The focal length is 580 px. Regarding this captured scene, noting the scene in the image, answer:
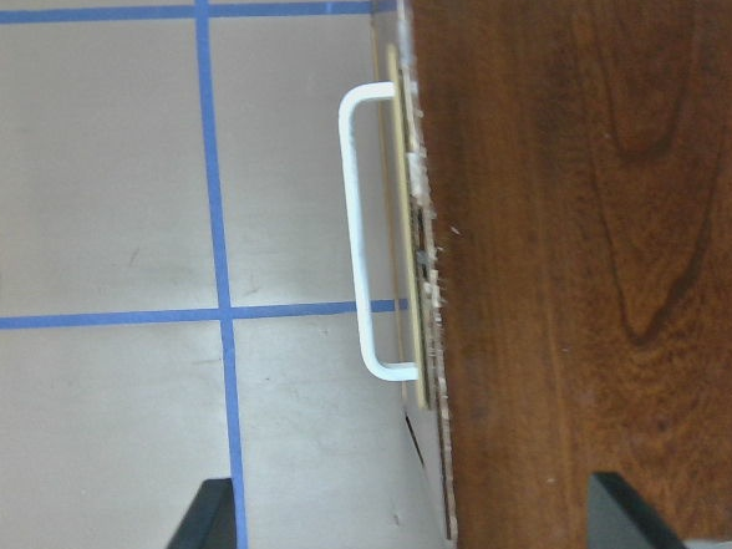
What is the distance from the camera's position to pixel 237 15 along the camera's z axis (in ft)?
1.504

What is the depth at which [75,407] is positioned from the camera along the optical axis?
499 mm

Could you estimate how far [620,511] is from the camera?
0.118m

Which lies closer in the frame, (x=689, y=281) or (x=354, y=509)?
(x=689, y=281)

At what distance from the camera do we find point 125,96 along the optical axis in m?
0.463

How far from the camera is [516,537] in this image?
28.9cm

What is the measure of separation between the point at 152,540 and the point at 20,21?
444 millimetres

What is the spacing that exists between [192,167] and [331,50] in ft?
0.481

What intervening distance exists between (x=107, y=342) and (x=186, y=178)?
155mm

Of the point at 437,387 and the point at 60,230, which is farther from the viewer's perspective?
the point at 60,230

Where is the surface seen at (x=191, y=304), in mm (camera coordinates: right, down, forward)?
(-147, 25, 492)

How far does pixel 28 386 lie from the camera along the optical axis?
0.496 meters

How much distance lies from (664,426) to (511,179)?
144 mm

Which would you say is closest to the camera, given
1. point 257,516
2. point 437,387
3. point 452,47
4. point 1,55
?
point 452,47

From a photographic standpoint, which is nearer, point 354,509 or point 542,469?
point 542,469

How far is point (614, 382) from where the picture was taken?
282 mm

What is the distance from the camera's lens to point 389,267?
19.61 inches

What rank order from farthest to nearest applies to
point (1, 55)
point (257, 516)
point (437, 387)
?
point (257, 516) > point (1, 55) > point (437, 387)

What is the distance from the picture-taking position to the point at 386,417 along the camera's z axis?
1.695 ft

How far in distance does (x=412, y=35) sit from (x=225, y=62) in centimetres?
25.2

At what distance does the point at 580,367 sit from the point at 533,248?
63mm

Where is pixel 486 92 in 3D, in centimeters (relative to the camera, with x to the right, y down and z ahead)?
(5.4, -8.2, 26.2)

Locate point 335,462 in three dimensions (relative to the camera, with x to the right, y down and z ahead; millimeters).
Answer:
(-27, 168, 519)
